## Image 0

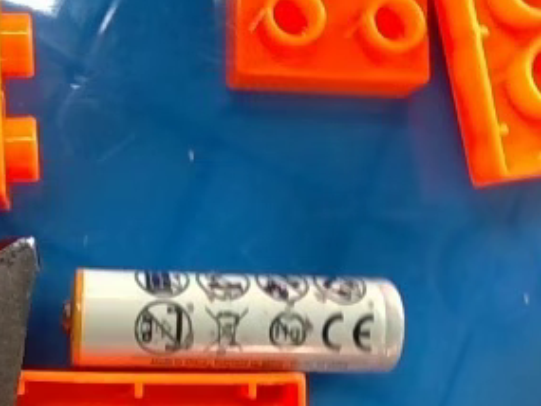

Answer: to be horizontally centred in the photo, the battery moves right.
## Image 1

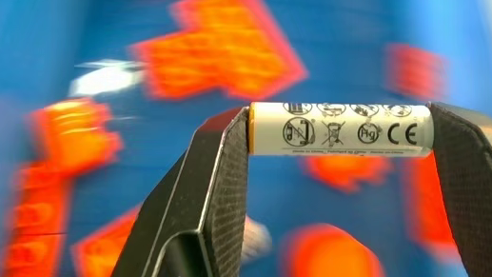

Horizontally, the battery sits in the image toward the right.
